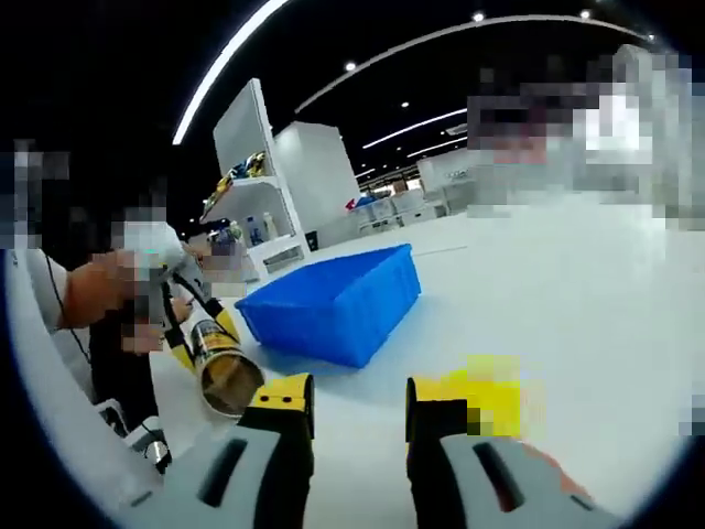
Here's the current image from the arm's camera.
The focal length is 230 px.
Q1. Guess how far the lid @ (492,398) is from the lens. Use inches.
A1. approximately 4.4 in

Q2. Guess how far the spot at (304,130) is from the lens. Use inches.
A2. approximately 111.0 in

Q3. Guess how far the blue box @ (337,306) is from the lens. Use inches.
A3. approximately 7.1 in

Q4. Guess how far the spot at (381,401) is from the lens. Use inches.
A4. approximately 6.1 in

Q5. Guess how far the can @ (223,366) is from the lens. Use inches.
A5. approximately 6.9 in

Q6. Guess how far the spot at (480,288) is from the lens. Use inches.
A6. approximately 10.7 in

